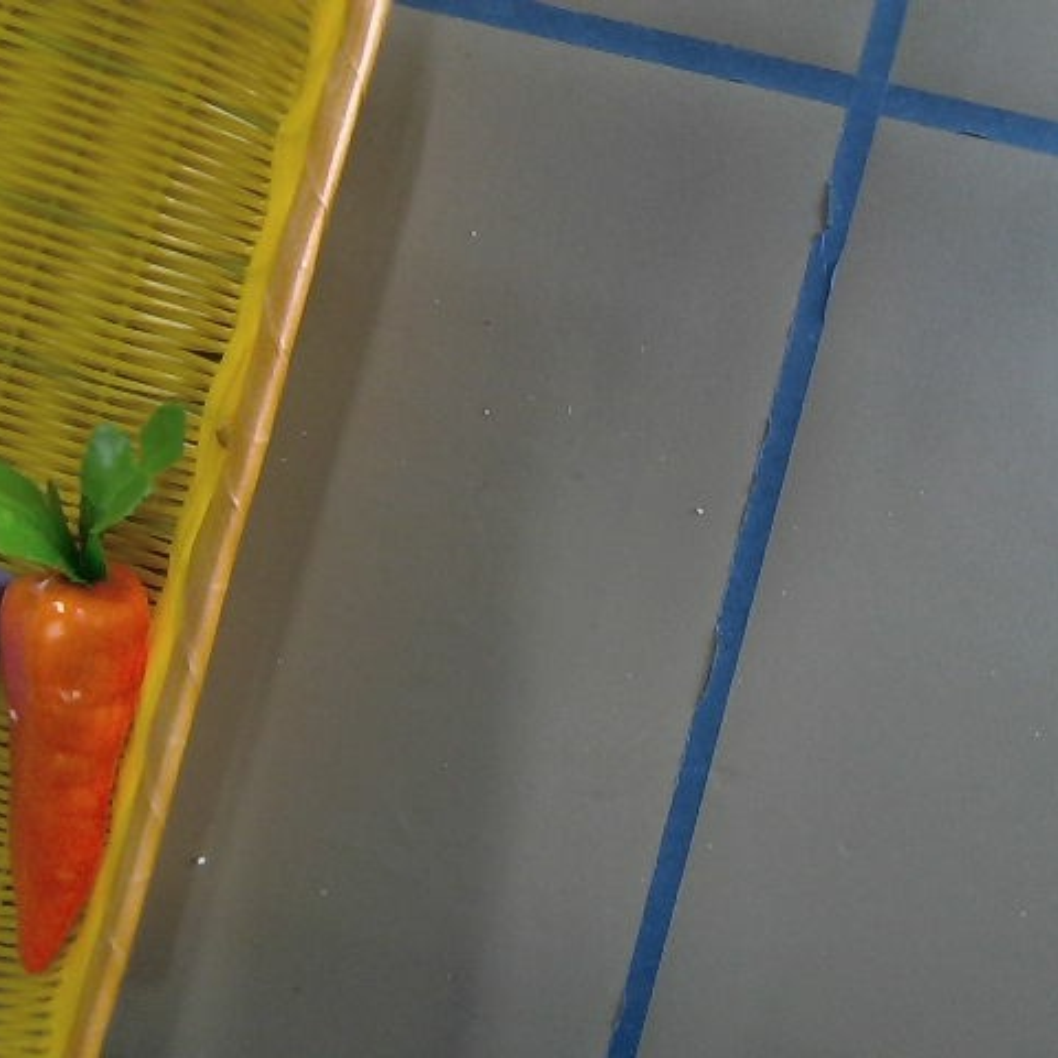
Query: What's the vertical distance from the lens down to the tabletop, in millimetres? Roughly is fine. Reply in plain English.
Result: The camera is at 335 mm.
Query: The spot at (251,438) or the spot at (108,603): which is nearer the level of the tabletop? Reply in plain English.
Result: It's the spot at (108,603).
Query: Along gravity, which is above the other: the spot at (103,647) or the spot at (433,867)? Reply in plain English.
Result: The spot at (103,647) is higher.
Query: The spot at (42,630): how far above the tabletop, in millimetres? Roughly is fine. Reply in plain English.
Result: Its height is 47 mm.
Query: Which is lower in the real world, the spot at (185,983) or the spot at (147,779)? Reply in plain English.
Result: The spot at (185,983) is lower.
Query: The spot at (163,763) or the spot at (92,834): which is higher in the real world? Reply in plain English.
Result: It's the spot at (163,763).
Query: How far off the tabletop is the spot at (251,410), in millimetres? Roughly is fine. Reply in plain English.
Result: It's 63 mm up.
